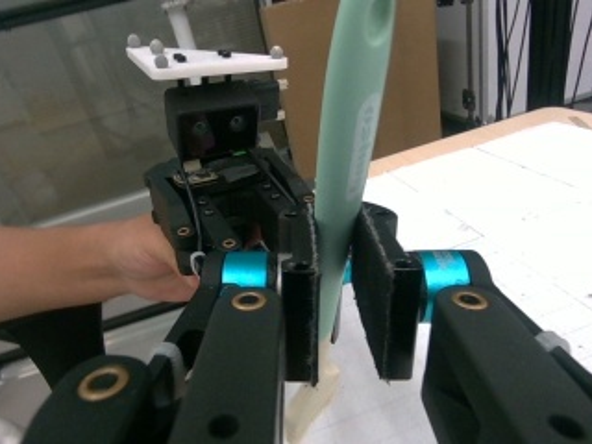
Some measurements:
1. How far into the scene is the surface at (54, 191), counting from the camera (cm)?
~245.4 cm
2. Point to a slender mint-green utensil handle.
(348, 158)
